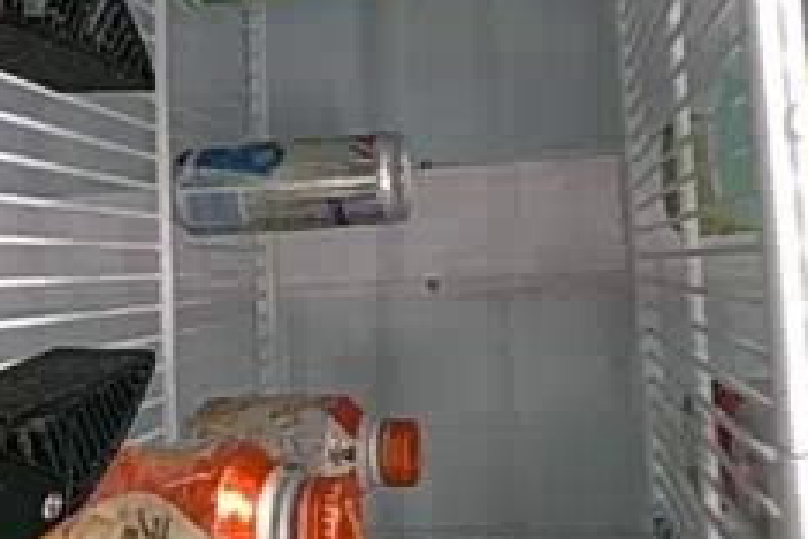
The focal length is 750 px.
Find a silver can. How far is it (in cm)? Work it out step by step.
Position in the image: (295, 184)
Opposite edges: (176, 193), (410, 178)
Size in the image = √((410 - 176)² + (193 - 178)²) = 234 px
Physical size ≈ 13.4 cm
Distance from the camera = focal length × physical size / size in the image = 750 × 13.4 / 234 = 42.9 cm
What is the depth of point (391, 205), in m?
0.414
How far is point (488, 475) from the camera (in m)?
0.552
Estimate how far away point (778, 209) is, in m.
0.204
